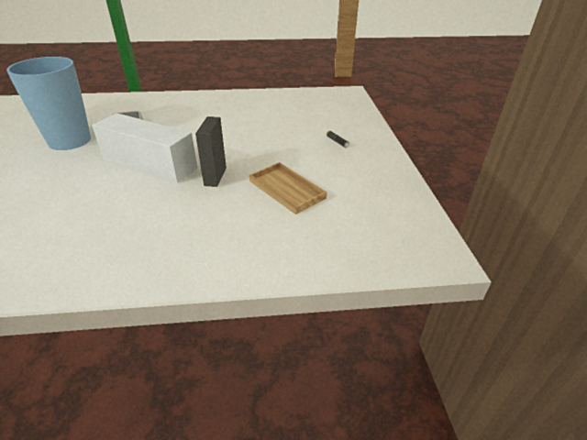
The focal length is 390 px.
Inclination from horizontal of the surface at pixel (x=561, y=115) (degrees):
90 deg
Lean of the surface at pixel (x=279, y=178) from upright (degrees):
90 deg
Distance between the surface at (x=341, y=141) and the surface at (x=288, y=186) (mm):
136 mm
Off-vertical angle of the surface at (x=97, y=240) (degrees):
90 deg
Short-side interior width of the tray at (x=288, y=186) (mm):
46 mm
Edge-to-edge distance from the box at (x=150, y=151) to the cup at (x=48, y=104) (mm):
54 mm
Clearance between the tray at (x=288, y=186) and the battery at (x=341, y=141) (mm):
109 mm
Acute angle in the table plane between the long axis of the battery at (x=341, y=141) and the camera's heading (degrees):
34 deg
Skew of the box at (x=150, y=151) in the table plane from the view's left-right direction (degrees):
26 deg
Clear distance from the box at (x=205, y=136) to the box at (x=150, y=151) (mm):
21 mm
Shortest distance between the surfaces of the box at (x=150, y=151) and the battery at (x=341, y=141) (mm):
205 mm
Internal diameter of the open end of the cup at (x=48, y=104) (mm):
74 mm
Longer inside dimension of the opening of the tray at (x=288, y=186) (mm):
88 mm
